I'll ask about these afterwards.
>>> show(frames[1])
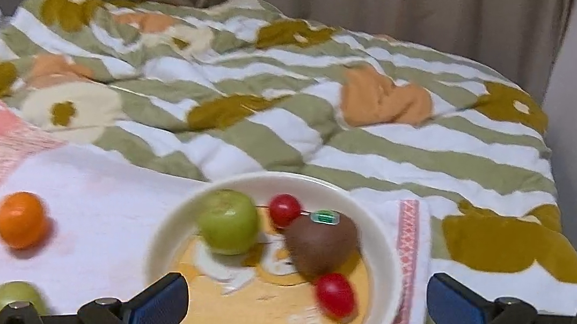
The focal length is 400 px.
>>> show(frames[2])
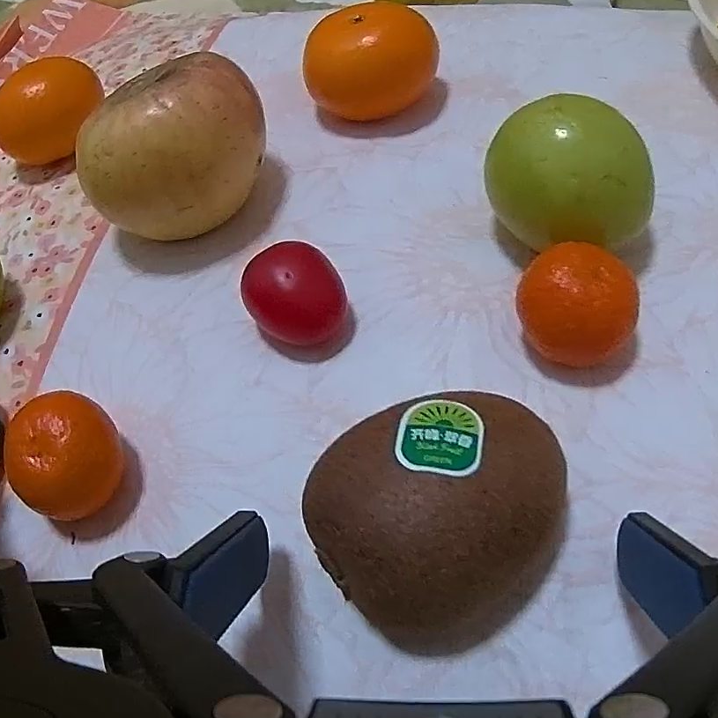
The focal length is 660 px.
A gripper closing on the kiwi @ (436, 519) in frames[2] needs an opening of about 6.1 centimetres.
